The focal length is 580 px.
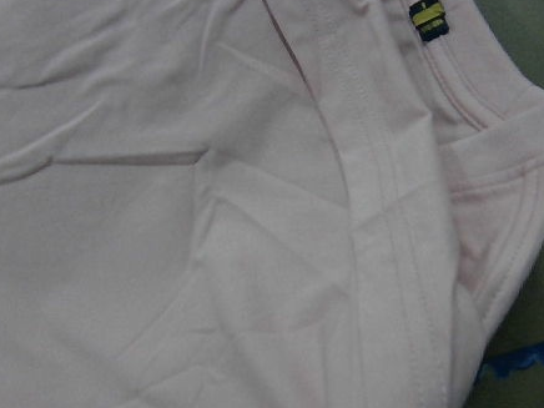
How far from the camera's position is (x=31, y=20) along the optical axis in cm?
29.6

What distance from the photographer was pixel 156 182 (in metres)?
0.281

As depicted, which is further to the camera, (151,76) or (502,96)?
(151,76)

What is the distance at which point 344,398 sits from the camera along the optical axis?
8.89 inches

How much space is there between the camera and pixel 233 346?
26.3cm

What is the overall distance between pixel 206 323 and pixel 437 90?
14.8 cm

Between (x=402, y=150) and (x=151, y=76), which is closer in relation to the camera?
(x=402, y=150)

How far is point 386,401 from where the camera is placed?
0.621ft

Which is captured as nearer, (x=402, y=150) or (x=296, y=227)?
(x=402, y=150)

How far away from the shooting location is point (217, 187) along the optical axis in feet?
0.903

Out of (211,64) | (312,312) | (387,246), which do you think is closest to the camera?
(387,246)

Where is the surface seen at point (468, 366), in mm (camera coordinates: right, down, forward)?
(68, 56, 195)

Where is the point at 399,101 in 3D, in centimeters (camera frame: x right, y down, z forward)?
(5.5, -4.4, 24.6)

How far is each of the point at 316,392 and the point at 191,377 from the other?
6.0cm

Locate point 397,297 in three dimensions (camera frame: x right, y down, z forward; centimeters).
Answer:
(4.6, 3.5, 21.1)

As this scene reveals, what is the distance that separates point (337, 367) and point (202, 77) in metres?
0.146

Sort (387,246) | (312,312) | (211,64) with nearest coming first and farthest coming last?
(387,246) < (312,312) < (211,64)

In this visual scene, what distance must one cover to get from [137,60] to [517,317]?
0.212m

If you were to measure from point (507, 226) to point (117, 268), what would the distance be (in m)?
0.184

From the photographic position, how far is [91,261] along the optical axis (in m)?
0.296

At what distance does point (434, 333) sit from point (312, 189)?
0.095 meters

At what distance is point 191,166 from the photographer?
10.86 inches

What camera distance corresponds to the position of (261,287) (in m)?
0.264
